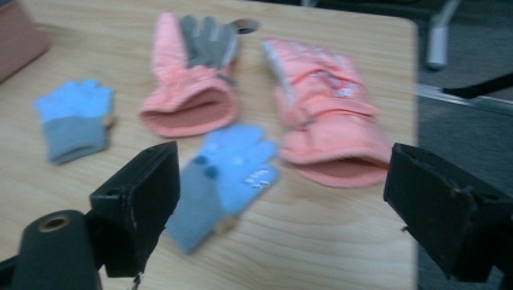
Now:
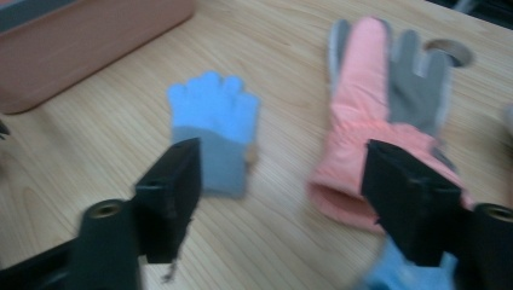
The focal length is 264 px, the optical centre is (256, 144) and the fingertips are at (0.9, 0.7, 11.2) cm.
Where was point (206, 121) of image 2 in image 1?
[69, 112]
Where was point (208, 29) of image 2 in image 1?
[64, 55]
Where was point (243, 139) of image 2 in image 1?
[100, 114]
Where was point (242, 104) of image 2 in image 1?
[97, 94]
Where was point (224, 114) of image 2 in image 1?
[83, 104]
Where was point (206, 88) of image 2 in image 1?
[66, 92]
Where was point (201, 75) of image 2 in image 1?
[61, 86]
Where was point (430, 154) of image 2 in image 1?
[213, 77]
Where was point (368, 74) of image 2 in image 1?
[169, 44]
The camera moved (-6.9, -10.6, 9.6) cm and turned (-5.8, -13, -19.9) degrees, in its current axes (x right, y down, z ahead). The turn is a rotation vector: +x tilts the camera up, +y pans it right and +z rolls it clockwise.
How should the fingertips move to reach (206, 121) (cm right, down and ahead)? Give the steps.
Match in image 1: (69, 112)
Lens distortion: small
Corrected for the turn = (69, 112) rotated by (5.8, 13, 19.9) degrees = (167, 43)
Parallax in y = 43 - 121 = -78 px
Pixels from centre = 43 - 144 = -101 px
Depth = (focal length * move down - pixels from centre * move ahead) / parallax = (264 * (-10.6) - (-101) * 9.6) / (-78) = (-2798.4 - (-969.6)) / (-78) = -1828.8 / (-78) = 23.4 cm
Right of the camera = (x - centre x) * depth / focal length = (206 - 256) * 23.4 / 264 = -4.4 cm
Down from the camera = (y - centre y) * depth / focal length = (121 - 144) * 23.4 / 264 = -2.0 cm
From the fingertips = (right, down, depth) - fingertips = (-4.4, -2.0, 23.4) - (0.9, 0.7, 11.2) = (-5.3, -2.7, 12.2) cm
Between the fingers? no
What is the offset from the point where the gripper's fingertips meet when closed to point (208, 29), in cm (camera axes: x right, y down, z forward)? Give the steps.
Match in image 1: (64, 55)
Lens distortion: small
Corrected for the turn = (64, 55) rotated by (5.8, 13, 19.9) degrees = (177, -11)
Parallax in y = -11 - 29 = -40 px
Pixels from centre = -11 - 144 = -155 px
Depth = (focal length * move down - pixels from centre * move ahead) / parallax = (264 * (-10.6) - (-155) * 9.6) / (-40) = (-2798.4 - (-1488)) / (-40) = -1310.4 / (-40) = 32.8 cm
Right of the camera = (x - centre x) * depth / focal length = (208 - 256) * 32.8 / 264 = -6.0 cm
Down from the camera = (y - centre y) * depth / focal length = (29 - 144) * 32.8 / 264 = -14.3 cm
From the fingertips = (right, down, depth) - fingertips = (-6.0, -14.3, 32.8) - (0.9, 0.7, 11.2) = (-6.9, -15.0, 21.6) cm
Between the fingers? no
